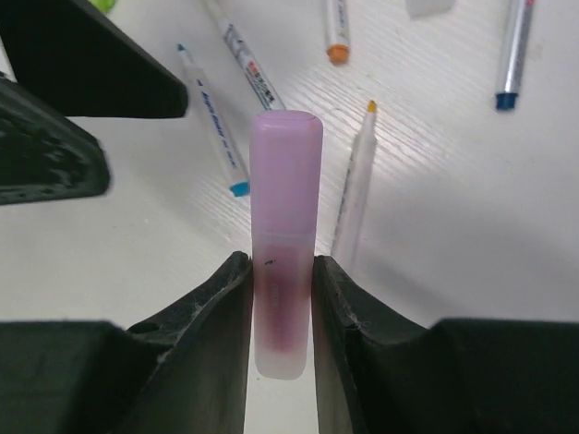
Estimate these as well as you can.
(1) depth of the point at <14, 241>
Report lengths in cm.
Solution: 31.4 cm
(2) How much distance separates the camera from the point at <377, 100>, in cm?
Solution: 21.0 cm
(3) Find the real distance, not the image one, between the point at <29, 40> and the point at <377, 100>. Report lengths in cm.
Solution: 17.0 cm
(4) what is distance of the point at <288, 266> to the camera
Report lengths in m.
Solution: 0.132 m
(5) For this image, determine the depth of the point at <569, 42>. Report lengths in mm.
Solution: 179 mm
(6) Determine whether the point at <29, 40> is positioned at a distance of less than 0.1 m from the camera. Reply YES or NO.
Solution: NO
